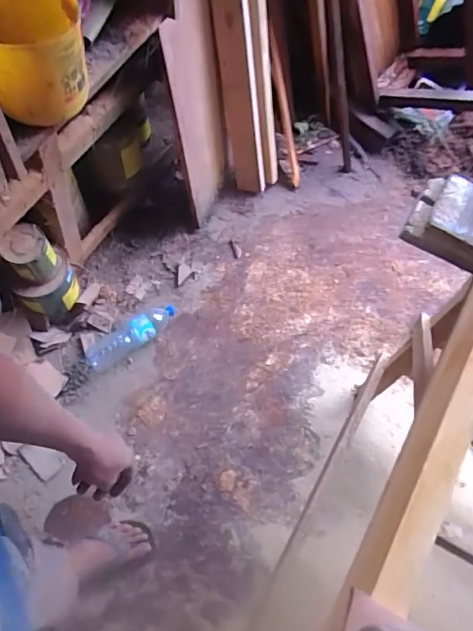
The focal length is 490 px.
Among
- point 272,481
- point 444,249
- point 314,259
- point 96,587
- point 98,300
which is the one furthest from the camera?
point 314,259

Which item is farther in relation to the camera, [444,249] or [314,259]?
[314,259]

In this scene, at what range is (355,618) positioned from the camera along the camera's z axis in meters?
0.408

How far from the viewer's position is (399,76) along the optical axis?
6.568ft

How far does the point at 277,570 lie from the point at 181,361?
0.620 metres

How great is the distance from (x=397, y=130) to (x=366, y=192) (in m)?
0.359

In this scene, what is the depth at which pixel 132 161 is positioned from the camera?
1505 millimetres

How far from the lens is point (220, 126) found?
62.80 inches

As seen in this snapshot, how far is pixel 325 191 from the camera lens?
1856 mm

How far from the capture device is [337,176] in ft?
6.214

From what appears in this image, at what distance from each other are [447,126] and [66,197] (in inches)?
63.56

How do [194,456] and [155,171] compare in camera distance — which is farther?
[155,171]

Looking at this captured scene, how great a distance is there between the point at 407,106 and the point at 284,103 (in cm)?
51.7

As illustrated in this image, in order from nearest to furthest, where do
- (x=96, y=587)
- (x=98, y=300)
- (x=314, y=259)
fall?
(x=96, y=587), (x=98, y=300), (x=314, y=259)

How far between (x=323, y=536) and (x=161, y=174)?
1.271m

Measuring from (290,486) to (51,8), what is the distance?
47.19 inches

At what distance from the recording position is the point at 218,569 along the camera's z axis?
123.9cm

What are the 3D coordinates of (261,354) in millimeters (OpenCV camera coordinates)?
(78, 120, 1511)

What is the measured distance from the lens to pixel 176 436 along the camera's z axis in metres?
1.377

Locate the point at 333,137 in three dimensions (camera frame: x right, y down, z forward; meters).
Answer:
(0.386, -0.712, 1.963)

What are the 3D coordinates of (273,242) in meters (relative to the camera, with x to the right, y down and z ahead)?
(0.130, -0.256, 1.724)

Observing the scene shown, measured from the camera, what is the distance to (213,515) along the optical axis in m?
1.302

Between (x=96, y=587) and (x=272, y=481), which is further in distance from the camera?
(x=272, y=481)
